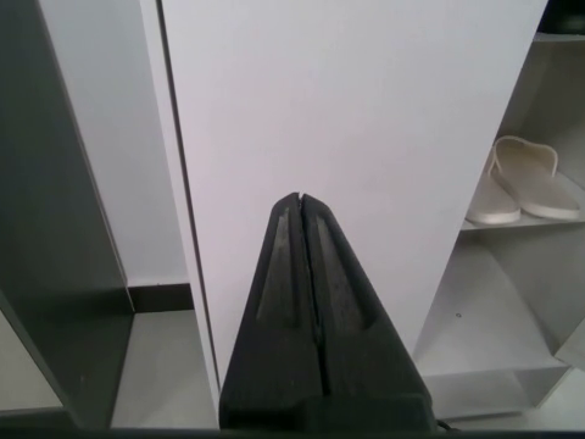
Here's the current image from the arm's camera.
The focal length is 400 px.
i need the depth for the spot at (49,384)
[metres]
About 0.446 metres from the camera.

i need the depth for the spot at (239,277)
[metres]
About 0.374 metres from the camera.

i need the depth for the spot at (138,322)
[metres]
About 0.744 metres from the camera.

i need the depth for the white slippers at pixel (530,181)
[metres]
About 0.512 metres from the camera.

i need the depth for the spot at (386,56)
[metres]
About 0.274 metres from the camera.

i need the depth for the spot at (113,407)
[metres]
About 0.617 metres from the camera.

